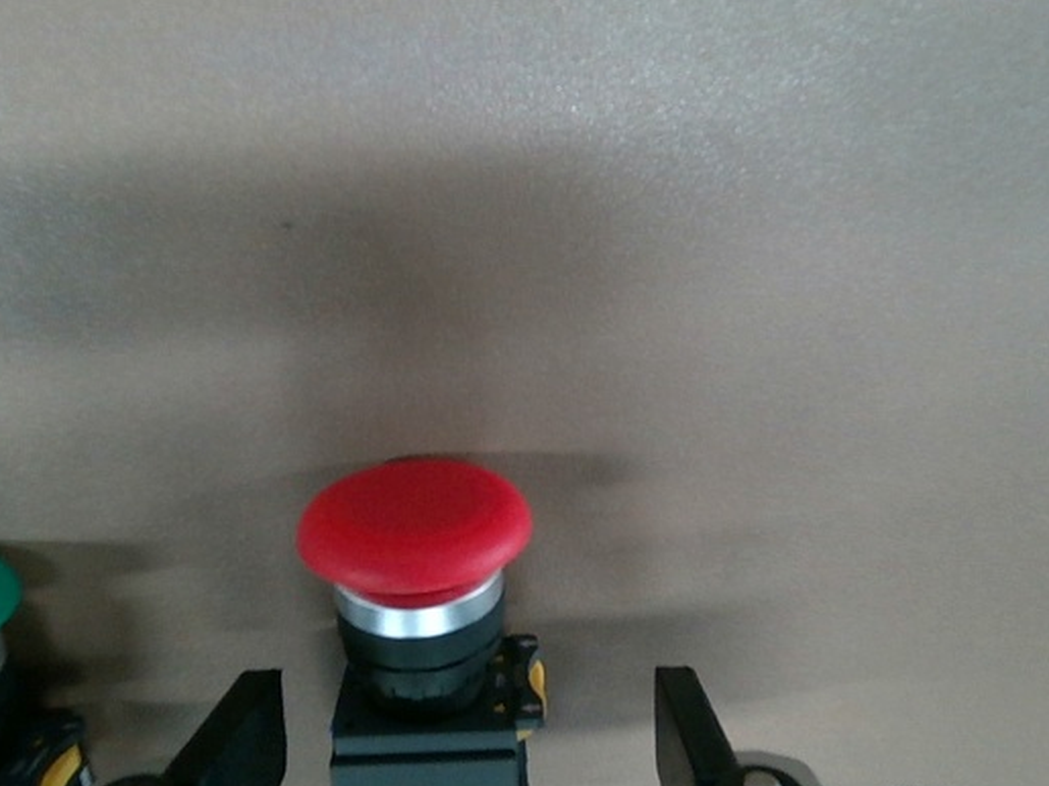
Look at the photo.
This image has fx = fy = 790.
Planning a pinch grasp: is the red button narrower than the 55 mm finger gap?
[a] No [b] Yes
[b]
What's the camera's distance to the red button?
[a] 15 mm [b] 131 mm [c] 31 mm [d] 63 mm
[b]
